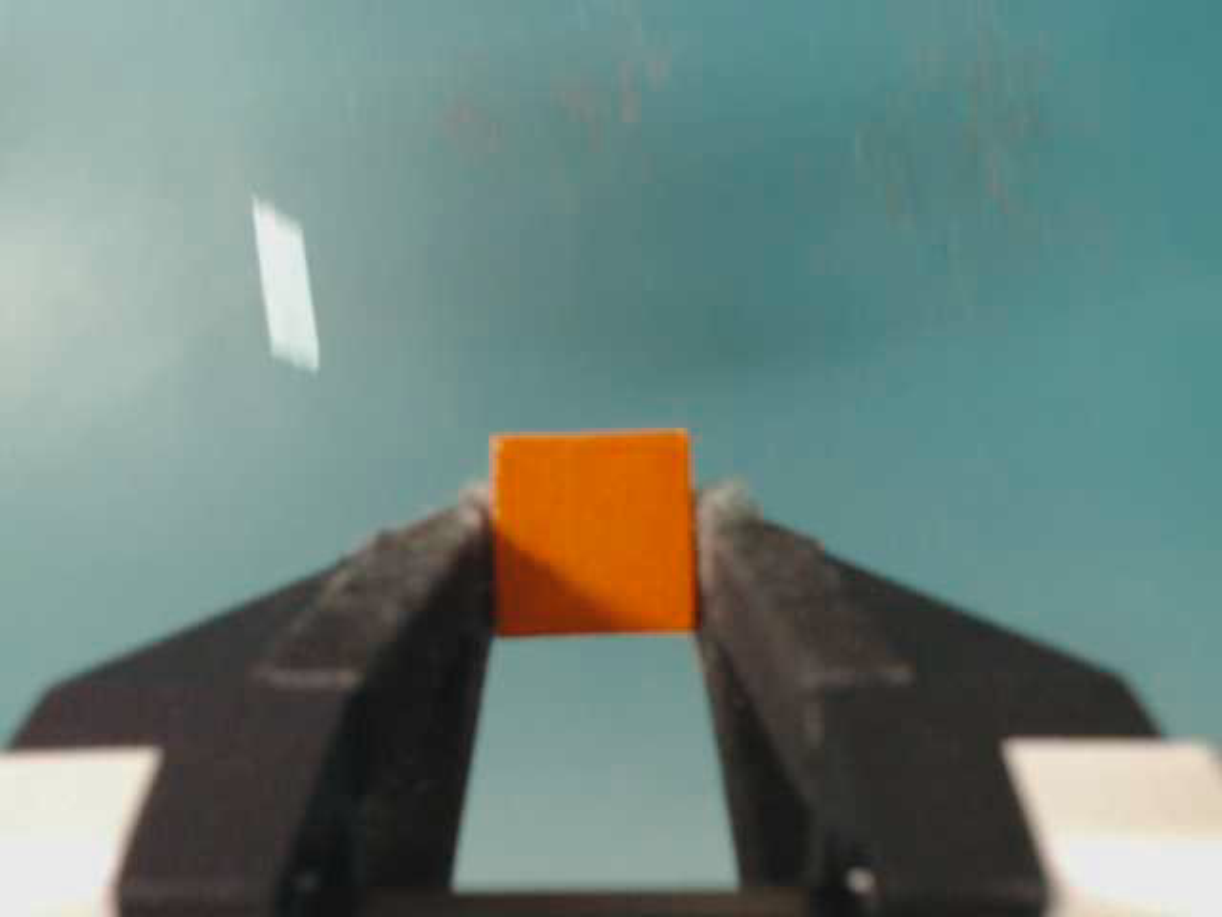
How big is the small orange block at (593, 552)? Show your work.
Actual size ~ 2.3 cm
Edges: (590, 434), (596, 631)
Size in pixels = sqrt((596 - 590)**2 + (631 - 434)**2) = 197 px
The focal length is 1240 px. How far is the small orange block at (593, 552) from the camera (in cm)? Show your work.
Depth = focal length * actual size / size in pixels = 1240 * 2.3 / 197 = 14.5 cm
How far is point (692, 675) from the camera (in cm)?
29.6
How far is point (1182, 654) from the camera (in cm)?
28.7
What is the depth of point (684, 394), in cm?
30.1
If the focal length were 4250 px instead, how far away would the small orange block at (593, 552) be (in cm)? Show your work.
Depth = focal length * actual size / size in pixels = 4250 * 2.3 / 197 = 49.6 cm
